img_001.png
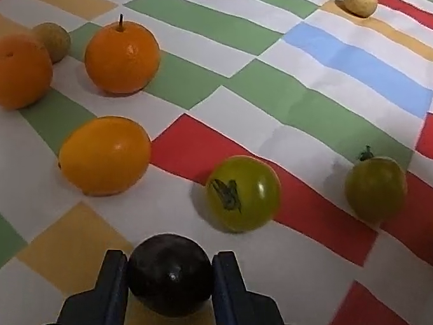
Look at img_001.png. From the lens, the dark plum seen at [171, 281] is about 0.112 meters away.
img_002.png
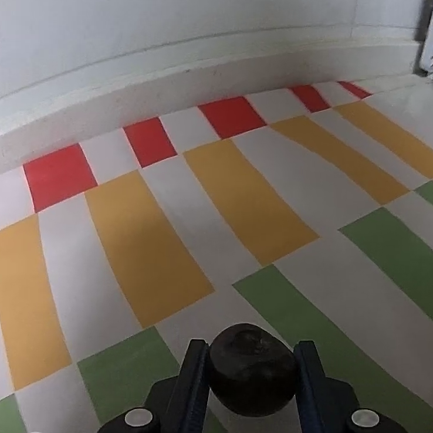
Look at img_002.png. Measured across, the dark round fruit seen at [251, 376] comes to 0.031 meters.
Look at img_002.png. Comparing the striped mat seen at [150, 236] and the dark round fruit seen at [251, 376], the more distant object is the striped mat.
